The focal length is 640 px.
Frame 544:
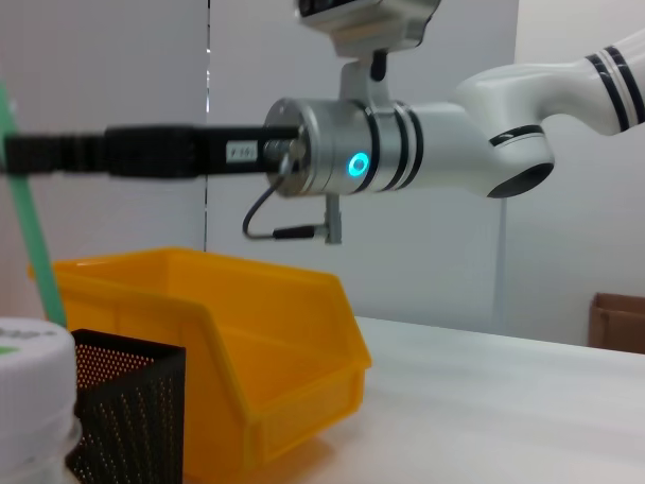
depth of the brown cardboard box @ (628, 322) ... 2.29 m
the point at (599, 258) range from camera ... 2.37 m
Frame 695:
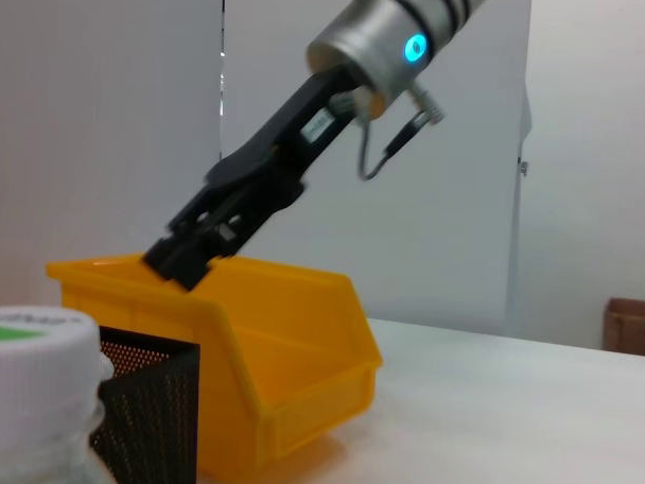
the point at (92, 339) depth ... 0.12 m
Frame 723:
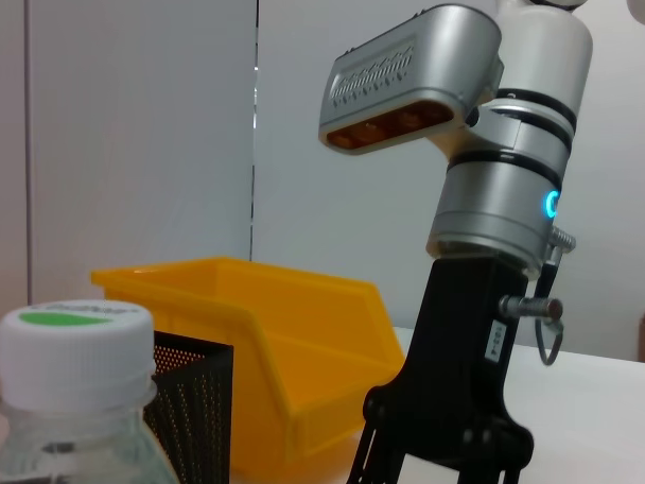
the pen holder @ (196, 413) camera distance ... 0.34 m
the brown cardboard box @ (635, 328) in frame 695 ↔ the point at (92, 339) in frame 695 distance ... 2.46 m
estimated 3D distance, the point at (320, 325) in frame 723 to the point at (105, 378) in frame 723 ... 0.41 m
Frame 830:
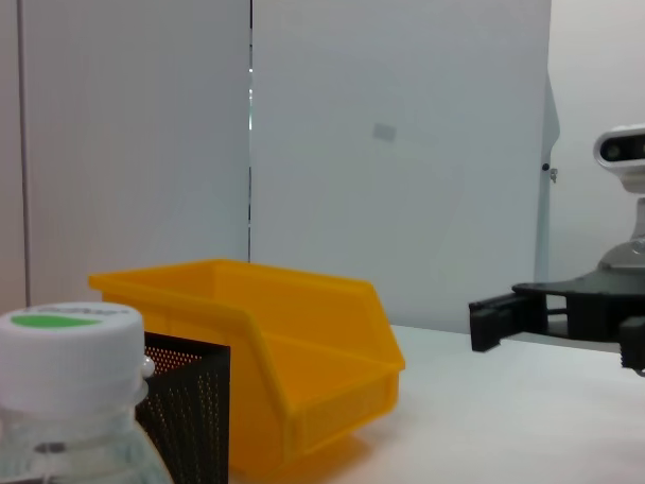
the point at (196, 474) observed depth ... 0.35 m
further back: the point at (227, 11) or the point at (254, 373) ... the point at (227, 11)
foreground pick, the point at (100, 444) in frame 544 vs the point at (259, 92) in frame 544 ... the point at (100, 444) in frame 544
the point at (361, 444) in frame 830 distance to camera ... 0.50 m
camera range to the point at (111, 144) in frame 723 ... 0.65 m
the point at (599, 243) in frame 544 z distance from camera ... 2.36 m
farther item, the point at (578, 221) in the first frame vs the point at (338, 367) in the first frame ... the point at (578, 221) in the first frame
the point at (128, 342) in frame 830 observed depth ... 0.14 m
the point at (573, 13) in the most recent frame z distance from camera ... 2.26 m
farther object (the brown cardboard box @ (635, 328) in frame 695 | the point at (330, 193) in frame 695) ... the brown cardboard box @ (635, 328) in frame 695
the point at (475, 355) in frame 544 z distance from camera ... 0.71 m
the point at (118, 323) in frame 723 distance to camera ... 0.14 m
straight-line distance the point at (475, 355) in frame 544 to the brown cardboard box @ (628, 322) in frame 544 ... 1.83 m
